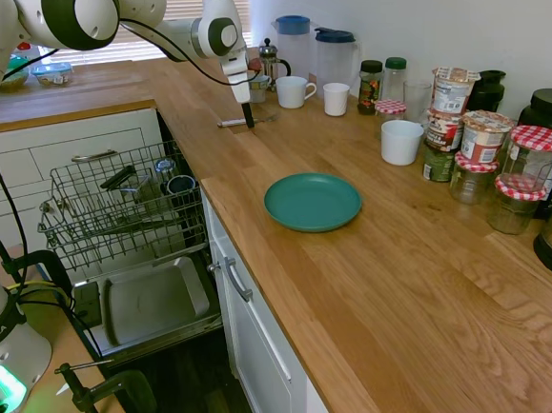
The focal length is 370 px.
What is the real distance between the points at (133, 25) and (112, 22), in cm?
16.8
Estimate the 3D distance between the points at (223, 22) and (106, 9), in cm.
38.9
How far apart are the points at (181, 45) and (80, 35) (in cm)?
39.8
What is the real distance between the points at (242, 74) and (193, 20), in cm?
16.8
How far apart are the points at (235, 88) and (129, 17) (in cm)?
34.2
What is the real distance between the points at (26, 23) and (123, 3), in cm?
15.7
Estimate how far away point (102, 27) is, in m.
0.51
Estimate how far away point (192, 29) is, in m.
0.85
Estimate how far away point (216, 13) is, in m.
0.87
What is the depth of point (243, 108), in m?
1.03
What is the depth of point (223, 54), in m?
0.89
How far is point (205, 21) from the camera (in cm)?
84.5
